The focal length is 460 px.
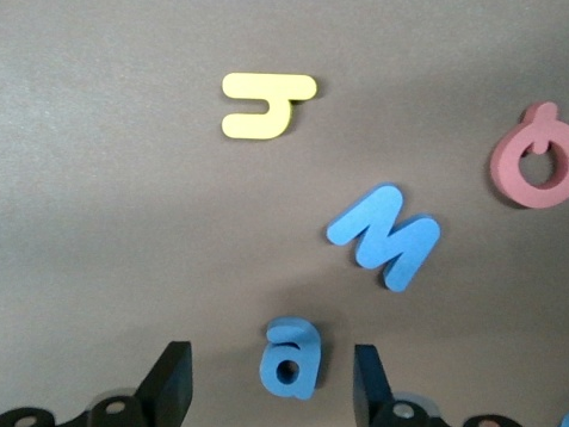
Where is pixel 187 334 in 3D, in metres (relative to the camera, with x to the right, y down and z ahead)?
(-0.041, 0.052, 0.200)

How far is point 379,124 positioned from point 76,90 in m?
0.117

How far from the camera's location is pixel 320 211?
183mm

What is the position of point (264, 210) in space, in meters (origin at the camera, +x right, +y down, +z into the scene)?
(-0.008, -0.001, 0.185)

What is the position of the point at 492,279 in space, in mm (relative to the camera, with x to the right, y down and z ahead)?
(84, 27, 185)

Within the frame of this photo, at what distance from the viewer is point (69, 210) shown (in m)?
0.190

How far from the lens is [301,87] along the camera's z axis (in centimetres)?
16.6

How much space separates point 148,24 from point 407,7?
0.312 ft

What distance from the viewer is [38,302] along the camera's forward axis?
0.201 metres

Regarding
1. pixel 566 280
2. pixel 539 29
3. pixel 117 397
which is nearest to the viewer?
pixel 117 397

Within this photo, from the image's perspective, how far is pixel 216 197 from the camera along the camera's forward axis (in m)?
0.185

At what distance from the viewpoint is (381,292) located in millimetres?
190

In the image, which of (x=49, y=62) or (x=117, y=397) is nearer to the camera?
(x=117, y=397)

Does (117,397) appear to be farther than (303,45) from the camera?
No

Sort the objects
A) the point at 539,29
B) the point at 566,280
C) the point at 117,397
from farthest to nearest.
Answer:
the point at 566,280 > the point at 539,29 > the point at 117,397

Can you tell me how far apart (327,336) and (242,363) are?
0.039m

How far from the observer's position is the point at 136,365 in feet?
0.672

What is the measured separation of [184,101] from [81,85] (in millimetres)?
40

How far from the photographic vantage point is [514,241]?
0.593 feet

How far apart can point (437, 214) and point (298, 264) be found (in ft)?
0.192

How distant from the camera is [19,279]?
199mm

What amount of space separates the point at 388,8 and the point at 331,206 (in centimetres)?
7.6

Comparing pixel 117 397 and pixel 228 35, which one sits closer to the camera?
pixel 117 397
